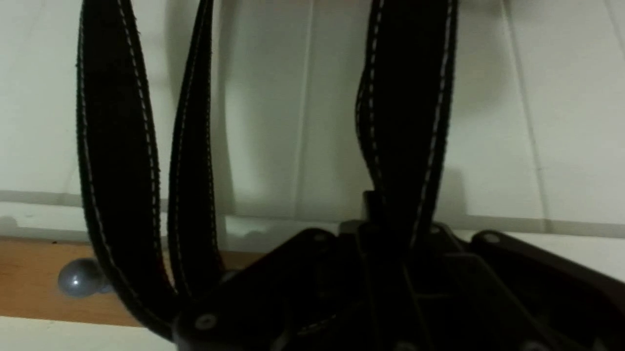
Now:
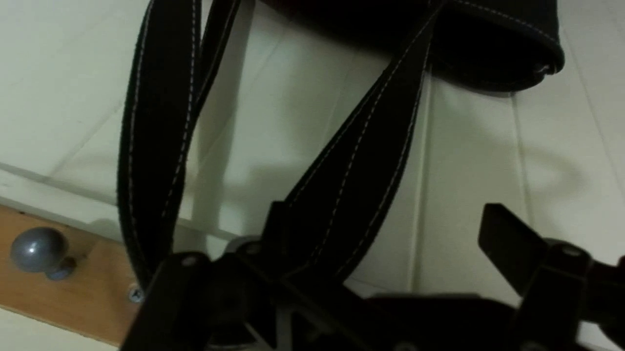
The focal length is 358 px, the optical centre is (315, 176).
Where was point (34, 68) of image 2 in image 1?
[1, 83]
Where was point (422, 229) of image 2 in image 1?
hidden
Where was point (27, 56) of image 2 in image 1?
out of view
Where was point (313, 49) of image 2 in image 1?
out of view
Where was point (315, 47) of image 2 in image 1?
out of view
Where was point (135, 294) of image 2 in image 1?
hidden
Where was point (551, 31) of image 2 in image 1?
out of view
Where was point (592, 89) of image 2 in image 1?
out of view
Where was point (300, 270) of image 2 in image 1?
on the gripper
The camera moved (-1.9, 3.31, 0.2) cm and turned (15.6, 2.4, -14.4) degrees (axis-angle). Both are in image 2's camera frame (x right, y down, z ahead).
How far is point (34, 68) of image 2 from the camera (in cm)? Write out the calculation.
Match in image 1: (1, 83)
Lens distortion: small
Without the rotation = (1, 83) rotated by (-15.6, -2.4, 14.4) degrees = (15, 106)
Parallax in y = 106 - 68 = 38 px
Pixels from centre = 106 - 176 = -70 px
Depth = (focal length · move down - pixels from centre · move ahead) / parallax = (358 · 3.31 - (-70) · 0.2) / 38 = (1184.98 - (-14)) / 38 = 1198.98 / 38 = 31.6 cm
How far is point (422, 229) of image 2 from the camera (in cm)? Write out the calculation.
Match in image 1: hidden, so can't triangulate
Estimated depth ≈ 26.0 cm
